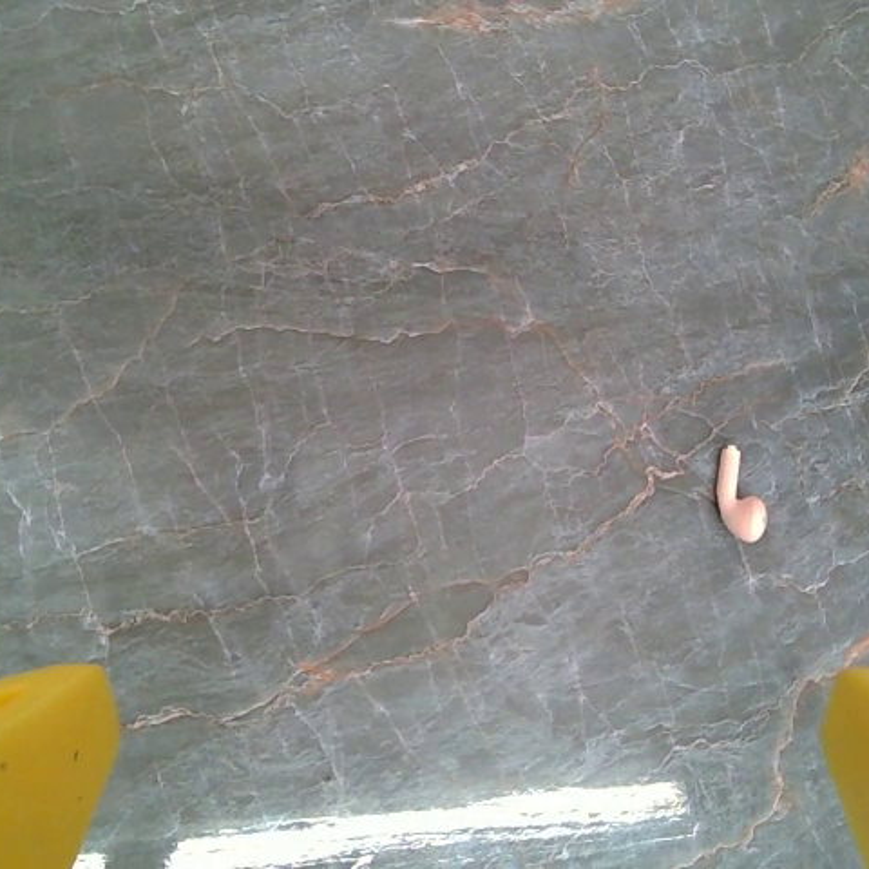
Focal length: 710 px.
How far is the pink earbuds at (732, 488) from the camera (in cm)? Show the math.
Actual size ≈ 2.9 cm
Edge pixels: (719, 459), (756, 540)
Apparent size = sqrt((756 - 719)^2 + (540 - 459)^2) = 89 px
Distance from the camera = focal length * actual size / apparent size = 710 * 2.9 / 89 = 23.1 cm
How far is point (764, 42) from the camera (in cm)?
26.6
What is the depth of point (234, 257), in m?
0.205
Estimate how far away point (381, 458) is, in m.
0.213
